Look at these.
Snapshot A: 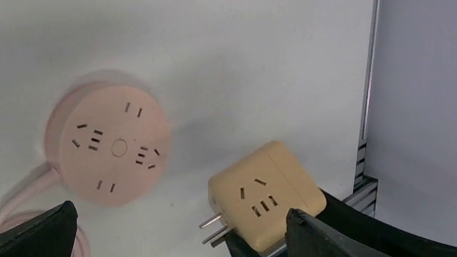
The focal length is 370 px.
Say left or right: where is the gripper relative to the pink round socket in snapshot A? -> right
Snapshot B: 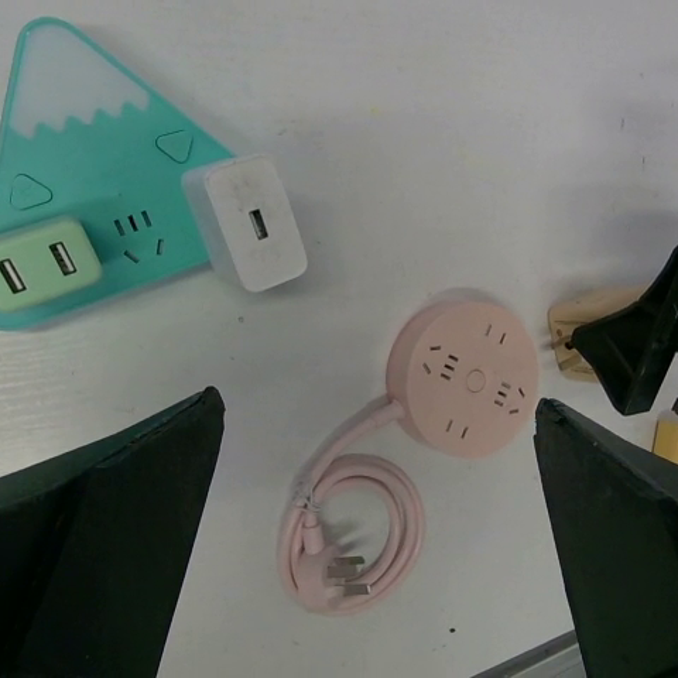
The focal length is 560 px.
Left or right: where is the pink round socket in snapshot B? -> right
